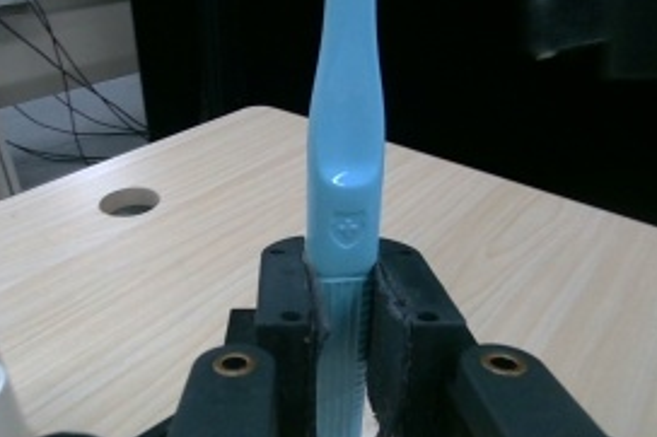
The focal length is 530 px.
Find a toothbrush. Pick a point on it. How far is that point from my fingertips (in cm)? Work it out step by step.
Where the fingertips would meet: pixel (342, 273), depth ≈ 11.2 cm
Toothbrush: pixel (346, 107), depth ≈ 7.7 cm
Forward = object depth − fingertip depth = 7.7 − 11.2 = -3.5 cm
Right of the fingertips ≈ -0.3 cm
Down from the fingertips ≈ -2.7 cm
Straight-line distance = √(forward² + right² + down²) = √((-3.5)² + (-0.3)² + (-2.7)²) = 4.4 cm
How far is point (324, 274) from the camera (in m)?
0.088
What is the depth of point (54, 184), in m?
0.455
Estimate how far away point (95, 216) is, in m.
0.414
